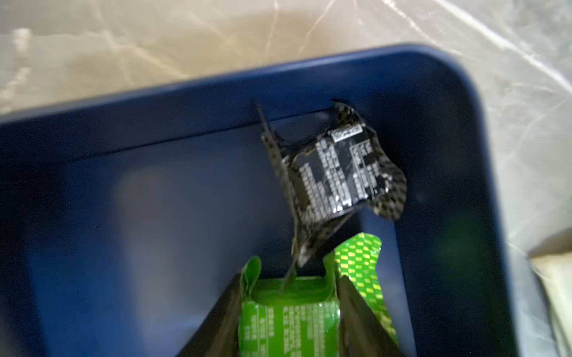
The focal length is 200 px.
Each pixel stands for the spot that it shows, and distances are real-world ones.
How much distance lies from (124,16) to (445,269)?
7.42 inches

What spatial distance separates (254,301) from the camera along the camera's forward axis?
0.076m

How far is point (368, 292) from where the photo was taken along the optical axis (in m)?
0.093

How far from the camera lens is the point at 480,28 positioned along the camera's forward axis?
0.379ft

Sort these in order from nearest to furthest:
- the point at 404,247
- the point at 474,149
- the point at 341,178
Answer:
the point at 474,149, the point at 341,178, the point at 404,247

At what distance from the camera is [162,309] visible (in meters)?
0.103

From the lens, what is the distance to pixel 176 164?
10.3 cm

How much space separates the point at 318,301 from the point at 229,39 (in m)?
0.125

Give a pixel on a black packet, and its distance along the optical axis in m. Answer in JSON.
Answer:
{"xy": [337, 172], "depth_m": 0.085}

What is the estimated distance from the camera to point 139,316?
0.103m

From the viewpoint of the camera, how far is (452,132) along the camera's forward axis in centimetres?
6.4

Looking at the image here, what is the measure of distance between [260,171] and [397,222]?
0.077 metres

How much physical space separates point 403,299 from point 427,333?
0.049ft

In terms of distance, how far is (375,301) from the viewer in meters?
0.093

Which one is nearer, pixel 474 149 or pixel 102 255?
pixel 474 149

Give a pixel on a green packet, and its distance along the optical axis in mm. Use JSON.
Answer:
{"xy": [288, 322], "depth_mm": 75}

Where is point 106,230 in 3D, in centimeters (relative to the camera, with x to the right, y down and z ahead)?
(-9.2, 2.7, 10.1)

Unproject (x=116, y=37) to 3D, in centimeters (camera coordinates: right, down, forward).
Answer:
(-8.8, -6.6, 10.3)

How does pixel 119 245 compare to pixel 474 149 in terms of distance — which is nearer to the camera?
pixel 474 149
